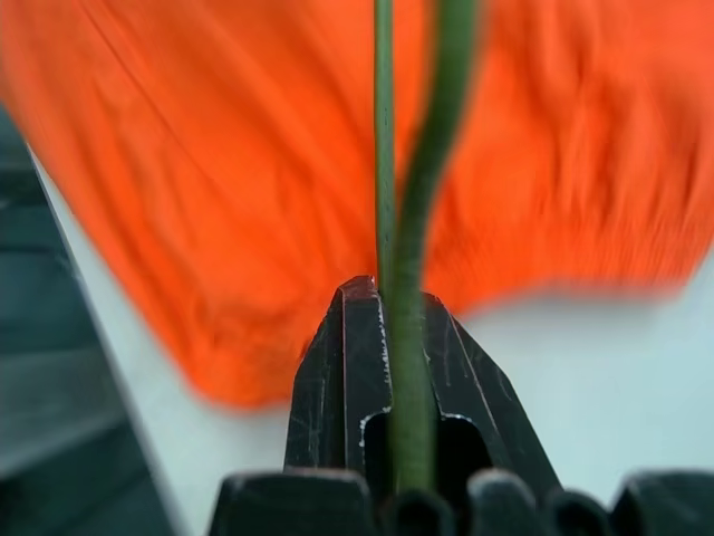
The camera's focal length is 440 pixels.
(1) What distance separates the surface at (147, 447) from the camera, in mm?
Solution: approx. 168mm
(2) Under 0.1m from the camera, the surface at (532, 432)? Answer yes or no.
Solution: yes
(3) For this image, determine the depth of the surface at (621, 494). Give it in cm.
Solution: approx. 5.2cm
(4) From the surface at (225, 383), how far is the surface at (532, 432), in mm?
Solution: approx. 135mm
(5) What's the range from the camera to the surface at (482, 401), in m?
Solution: approx. 0.061m
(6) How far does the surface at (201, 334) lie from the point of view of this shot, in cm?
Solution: approx. 17.5cm
